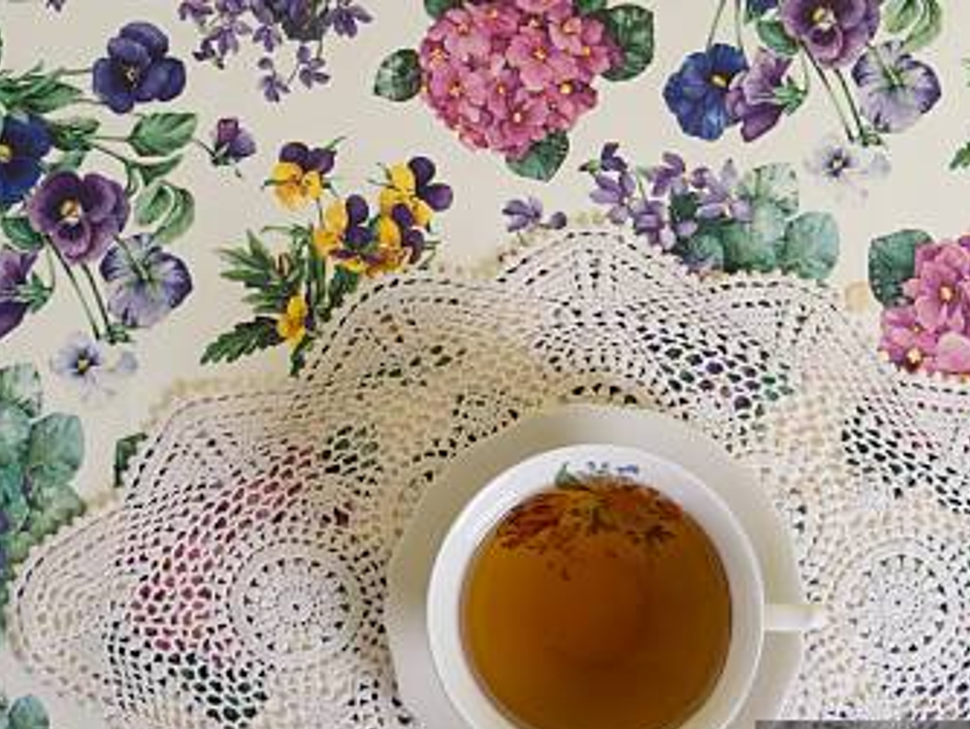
Distance from camera to the white teacup seen at (730, 669): does it exceed 70in? Answer yes or no.
No.
Measure how far the white lace doily seen at (344, 474) and the brown tea seen at (596, 614) are from each other. Report lengths in inches. Digits only.
4.1
Based on this photo, what's the distance between the surface at (166, 326) and the white teacup seen at (730, 669) in inches? Digits only.
9.5
The surface at (715, 710): less than 20in from camera? Answer yes or no.
No.
